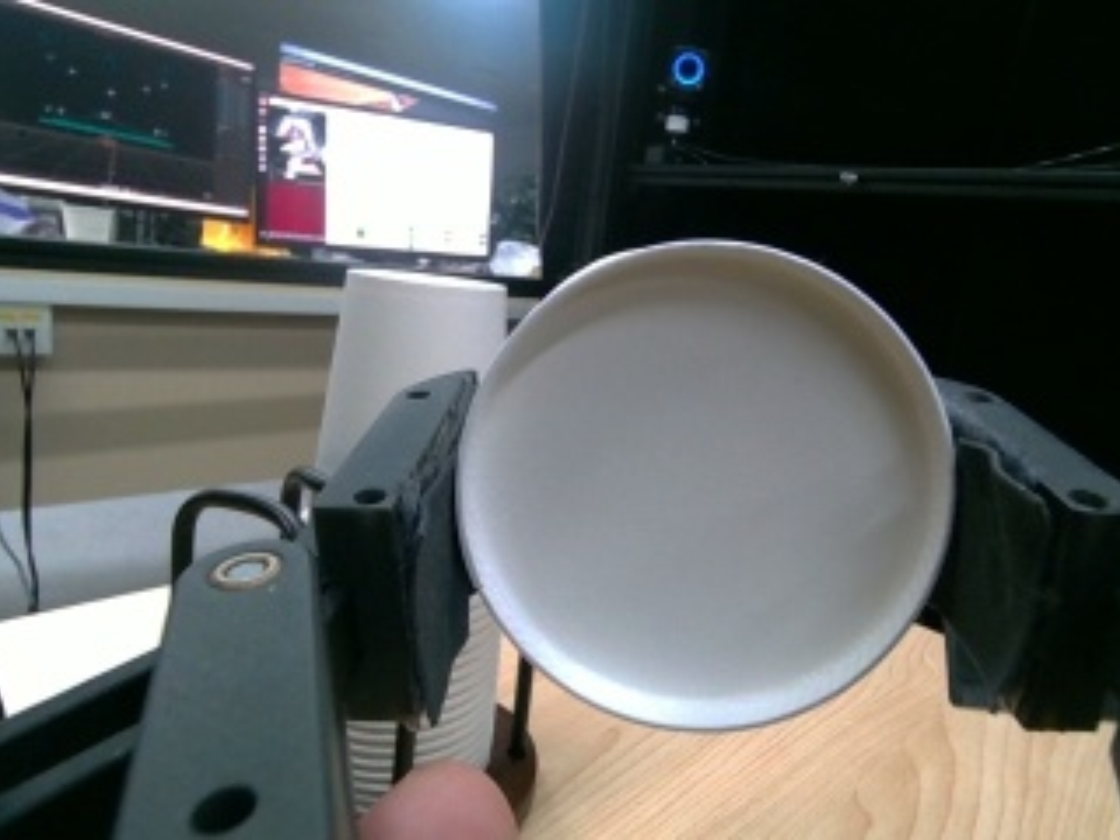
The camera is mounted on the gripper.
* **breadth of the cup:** 2.3 inches
